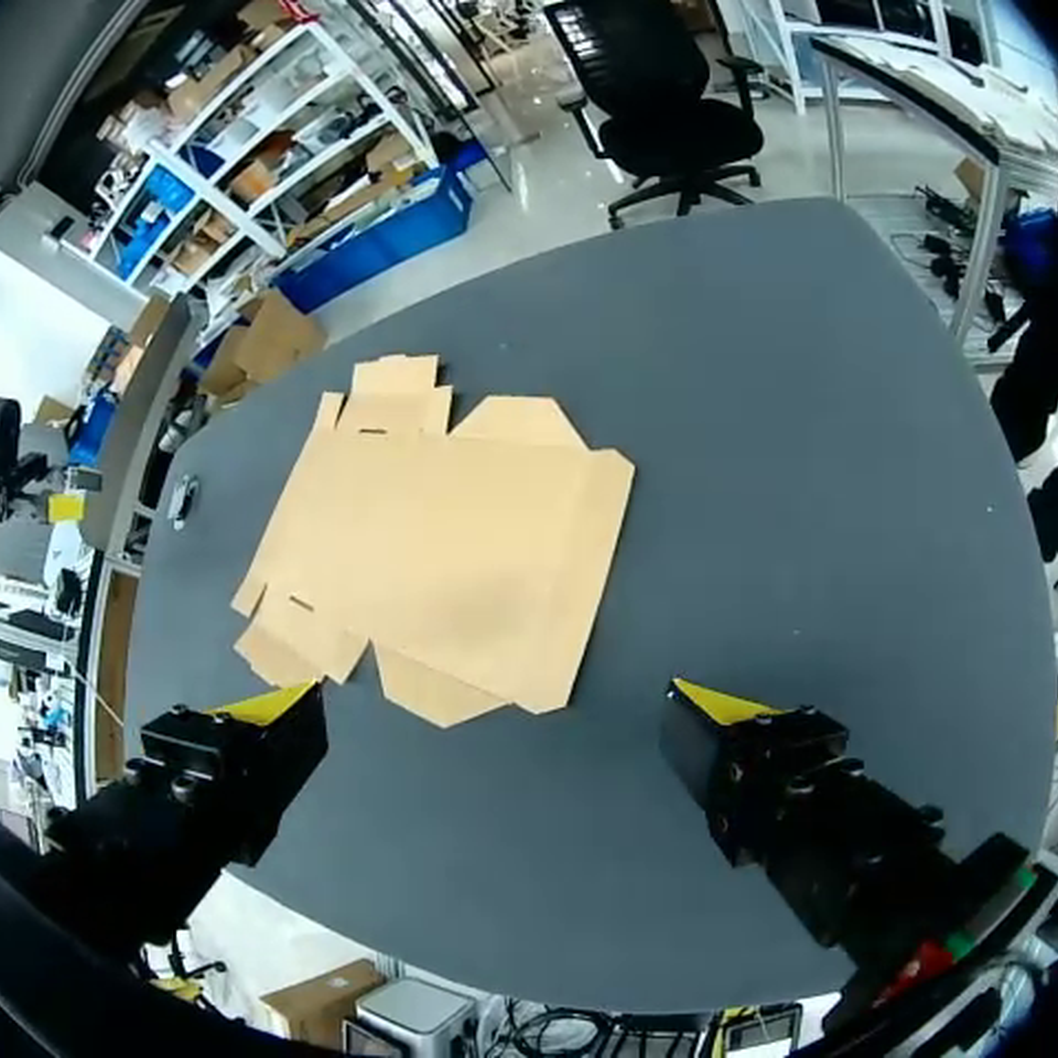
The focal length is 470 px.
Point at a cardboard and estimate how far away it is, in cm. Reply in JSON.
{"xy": [457, 549], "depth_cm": 36.8}
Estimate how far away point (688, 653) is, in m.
0.262
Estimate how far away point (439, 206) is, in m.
1.756
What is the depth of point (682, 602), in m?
0.275
